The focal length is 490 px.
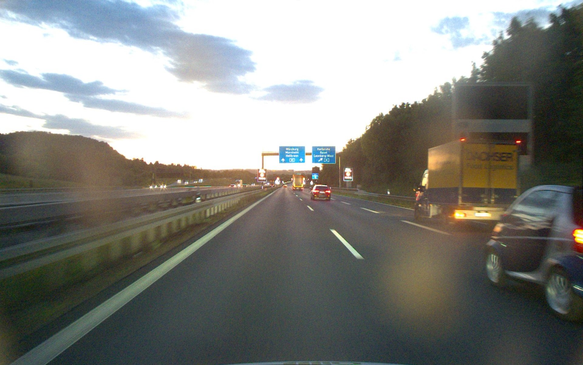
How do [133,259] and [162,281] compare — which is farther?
[133,259]

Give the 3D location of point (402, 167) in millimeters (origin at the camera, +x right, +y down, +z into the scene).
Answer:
(13503, -1494, 62498)

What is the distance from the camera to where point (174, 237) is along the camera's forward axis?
13.8m

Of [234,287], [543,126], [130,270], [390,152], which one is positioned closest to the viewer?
[234,287]

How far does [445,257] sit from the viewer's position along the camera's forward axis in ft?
33.9

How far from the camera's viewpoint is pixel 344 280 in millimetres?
7749

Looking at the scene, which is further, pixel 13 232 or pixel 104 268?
pixel 104 268

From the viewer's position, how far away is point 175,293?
666 centimetres

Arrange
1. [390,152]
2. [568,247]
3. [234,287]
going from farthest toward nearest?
1. [390,152]
2. [234,287]
3. [568,247]

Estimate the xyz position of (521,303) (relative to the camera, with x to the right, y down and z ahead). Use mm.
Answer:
(2942, 1537, 6411)

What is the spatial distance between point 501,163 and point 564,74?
20.7 m

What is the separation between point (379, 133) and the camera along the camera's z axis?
73387mm

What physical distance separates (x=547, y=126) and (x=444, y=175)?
19909mm

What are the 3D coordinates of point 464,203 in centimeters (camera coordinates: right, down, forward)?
(548, 74, 1595)

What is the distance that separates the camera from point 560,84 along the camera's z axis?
3210 cm

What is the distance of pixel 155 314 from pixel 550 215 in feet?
16.4

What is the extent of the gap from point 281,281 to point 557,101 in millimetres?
30601

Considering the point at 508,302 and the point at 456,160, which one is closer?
the point at 508,302

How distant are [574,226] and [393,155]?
65288 millimetres

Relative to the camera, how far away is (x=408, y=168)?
60.8 meters

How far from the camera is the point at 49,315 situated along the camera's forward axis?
5.55 meters

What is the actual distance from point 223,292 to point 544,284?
4.23 m

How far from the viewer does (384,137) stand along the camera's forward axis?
239 feet
